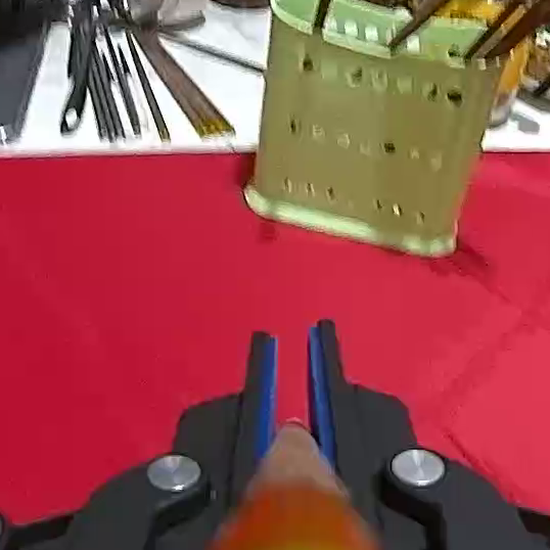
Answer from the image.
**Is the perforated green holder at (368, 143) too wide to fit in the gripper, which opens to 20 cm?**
no

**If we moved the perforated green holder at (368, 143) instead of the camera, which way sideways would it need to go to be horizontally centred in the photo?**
left

